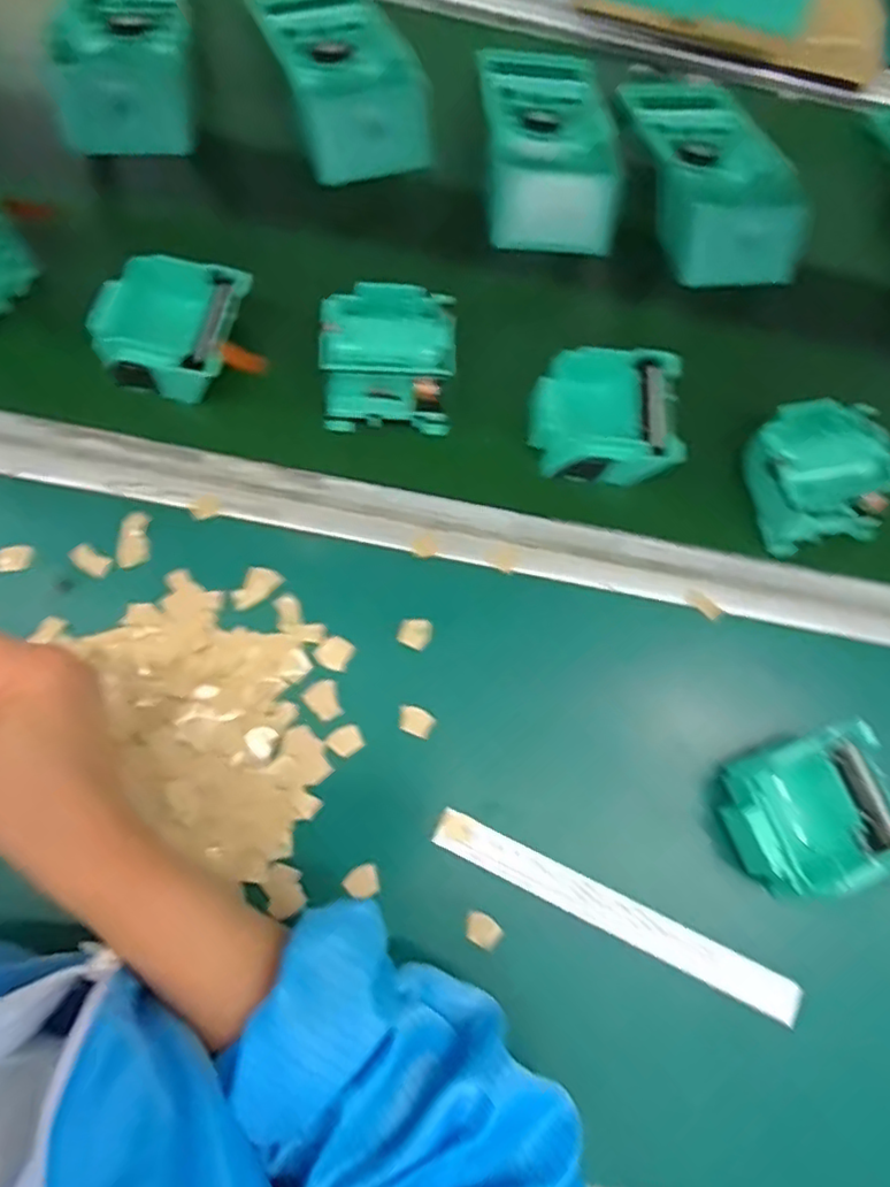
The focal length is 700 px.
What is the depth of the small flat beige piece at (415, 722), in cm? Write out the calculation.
Opposite edges: (399, 716), (434, 727)
Actual size ≈ 2.0 cm
Size in pixels = √((434 - 399)² + (727 - 716)²) = 37 px
Distance from the camera = focal length · actual size / size in pixels = 700 · 2.0 / 37 = 37.8 cm
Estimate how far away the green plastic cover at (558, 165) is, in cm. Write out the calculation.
Opposite edges: (543, 52), (558, 253)
Actual size ≈ 13.7 cm
Size in pixels = √((558 - 543)² + (253 - 52)²) = 202 px
Distance from the camera = focal length · actual size / size in pixels = 700 · 13.7 / 202 = 47.5 cm
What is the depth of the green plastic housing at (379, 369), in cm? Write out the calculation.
Opposite edges: (377, 282), (377, 427)
Actual size ≈ 8.8 cm
Size in pixels = 427 - 282 = 145 px
Distance from the camera = focal length · actual size / size in pixels = 700 · 8.8 / 145 = 42.5 cm
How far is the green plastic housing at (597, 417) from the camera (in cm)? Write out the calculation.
Opposite edges: (528, 442), (683, 442)
Actual size ≈ 9.7 cm
Size in pixels = 683 - 528 = 155 px
Distance from the camera = focal length · actual size / size in pixels = 700 · 9.7 / 155 = 43.8 cm
